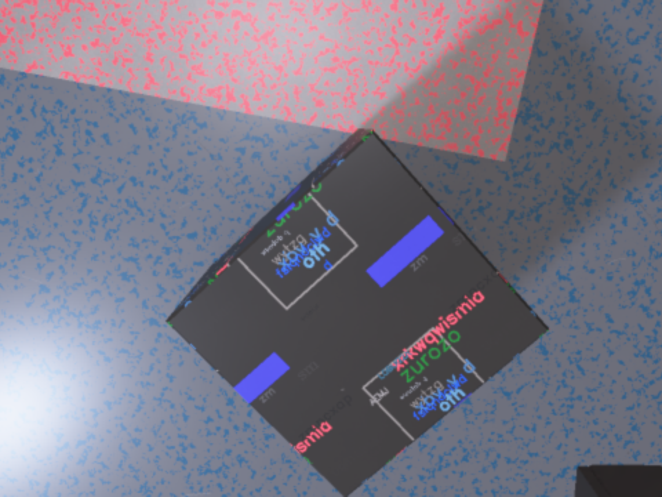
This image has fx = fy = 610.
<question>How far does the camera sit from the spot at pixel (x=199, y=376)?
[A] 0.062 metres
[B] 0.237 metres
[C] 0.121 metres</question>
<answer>B</answer>
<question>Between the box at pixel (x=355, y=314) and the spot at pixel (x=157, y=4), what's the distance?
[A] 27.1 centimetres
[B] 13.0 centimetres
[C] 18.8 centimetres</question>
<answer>B</answer>
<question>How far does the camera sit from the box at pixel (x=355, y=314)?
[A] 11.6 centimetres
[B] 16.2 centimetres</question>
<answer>B</answer>
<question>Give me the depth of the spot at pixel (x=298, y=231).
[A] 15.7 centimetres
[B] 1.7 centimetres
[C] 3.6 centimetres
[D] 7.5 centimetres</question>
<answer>A</answer>
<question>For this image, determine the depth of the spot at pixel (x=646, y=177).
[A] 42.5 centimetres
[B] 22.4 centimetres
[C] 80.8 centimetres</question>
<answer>B</answer>
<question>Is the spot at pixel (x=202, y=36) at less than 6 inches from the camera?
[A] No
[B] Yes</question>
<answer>A</answer>
